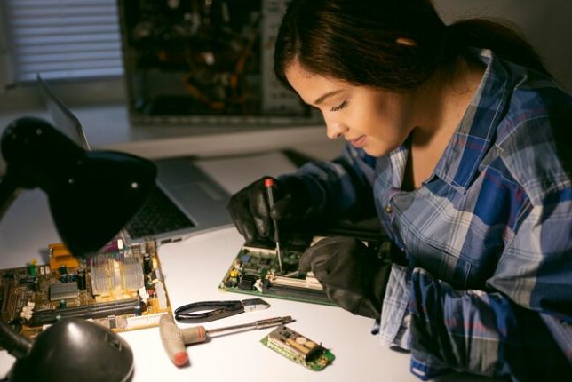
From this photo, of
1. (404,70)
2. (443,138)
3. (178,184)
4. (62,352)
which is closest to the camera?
(62,352)

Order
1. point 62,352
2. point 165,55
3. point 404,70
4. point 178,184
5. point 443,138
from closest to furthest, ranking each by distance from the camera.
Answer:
point 62,352, point 404,70, point 443,138, point 178,184, point 165,55

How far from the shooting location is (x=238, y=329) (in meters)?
0.98

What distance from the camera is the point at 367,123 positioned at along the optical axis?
1.05m

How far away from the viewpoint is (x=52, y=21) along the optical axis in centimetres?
218

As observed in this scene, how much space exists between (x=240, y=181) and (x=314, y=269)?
0.70m

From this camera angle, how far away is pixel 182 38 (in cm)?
193

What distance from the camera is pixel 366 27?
939mm

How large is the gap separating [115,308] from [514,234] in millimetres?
717

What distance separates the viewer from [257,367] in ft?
2.94

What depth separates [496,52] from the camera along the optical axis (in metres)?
1.18

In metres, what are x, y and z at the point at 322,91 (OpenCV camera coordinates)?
(0.07, -0.18, 1.01)

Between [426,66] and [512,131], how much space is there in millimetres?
191

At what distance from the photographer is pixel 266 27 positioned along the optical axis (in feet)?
6.25

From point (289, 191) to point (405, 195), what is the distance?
0.94ft

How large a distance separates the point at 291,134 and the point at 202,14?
0.52 meters

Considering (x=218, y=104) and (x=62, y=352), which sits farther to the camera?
(x=218, y=104)

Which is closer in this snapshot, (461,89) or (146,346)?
(146,346)

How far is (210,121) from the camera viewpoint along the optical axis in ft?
6.68

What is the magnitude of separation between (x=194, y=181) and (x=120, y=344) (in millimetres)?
827

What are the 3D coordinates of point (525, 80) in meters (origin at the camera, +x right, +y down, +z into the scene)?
(0.44, -0.20, 1.01)

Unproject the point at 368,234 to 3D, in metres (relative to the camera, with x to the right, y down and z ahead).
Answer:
(0.19, 0.10, 1.26)

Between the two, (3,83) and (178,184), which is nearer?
(178,184)
